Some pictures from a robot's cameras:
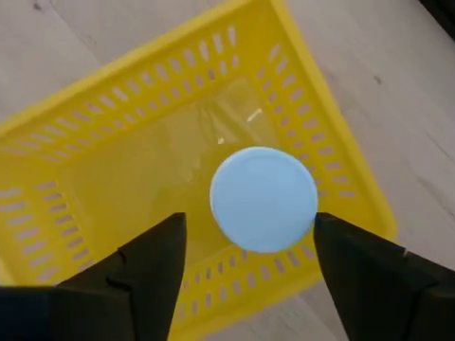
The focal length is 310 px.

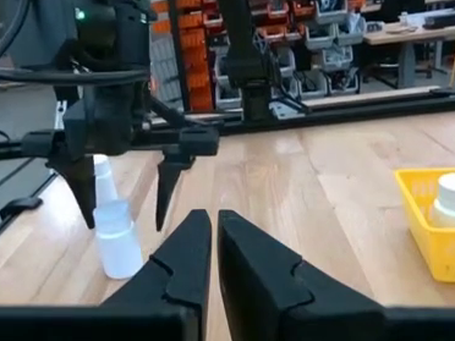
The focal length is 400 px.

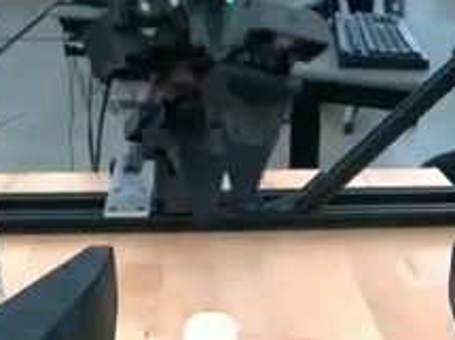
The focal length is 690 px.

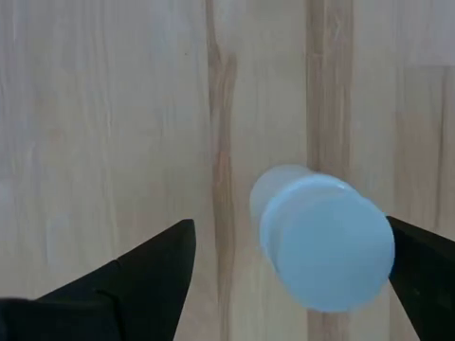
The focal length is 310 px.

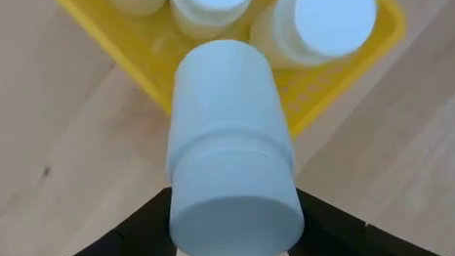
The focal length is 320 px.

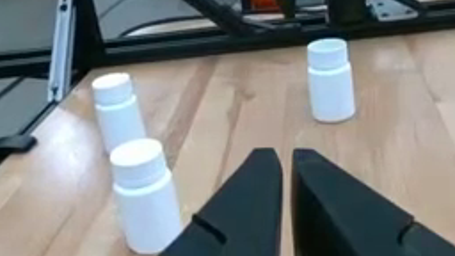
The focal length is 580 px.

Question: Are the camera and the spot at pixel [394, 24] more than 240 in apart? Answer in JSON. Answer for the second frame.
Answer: {"answer": false}

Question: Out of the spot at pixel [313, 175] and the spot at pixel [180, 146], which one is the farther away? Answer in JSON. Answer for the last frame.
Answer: {"answer": "spot at pixel [180, 146]"}

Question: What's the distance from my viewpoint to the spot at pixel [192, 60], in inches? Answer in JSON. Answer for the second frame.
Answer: {"answer_in": 103.4}

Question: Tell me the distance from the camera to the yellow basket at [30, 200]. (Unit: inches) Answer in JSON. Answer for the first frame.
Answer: {"answer_in": 5.8}

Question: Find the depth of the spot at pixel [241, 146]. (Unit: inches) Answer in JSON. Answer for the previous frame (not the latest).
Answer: {"answer_in": 3.3}

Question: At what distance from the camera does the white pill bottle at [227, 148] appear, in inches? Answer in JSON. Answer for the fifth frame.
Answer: {"answer_in": 3.3}

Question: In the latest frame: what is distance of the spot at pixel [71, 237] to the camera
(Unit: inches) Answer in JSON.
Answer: {"answer_in": 17.3}

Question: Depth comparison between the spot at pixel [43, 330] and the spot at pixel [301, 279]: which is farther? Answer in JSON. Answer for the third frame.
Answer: {"answer": "spot at pixel [301, 279]"}

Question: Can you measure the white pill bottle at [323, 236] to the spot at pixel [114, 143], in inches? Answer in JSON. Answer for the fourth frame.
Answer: {"answer_in": 4.4}

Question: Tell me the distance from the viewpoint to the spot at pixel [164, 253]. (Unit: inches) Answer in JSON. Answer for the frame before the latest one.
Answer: {"answer_in": 3.1}

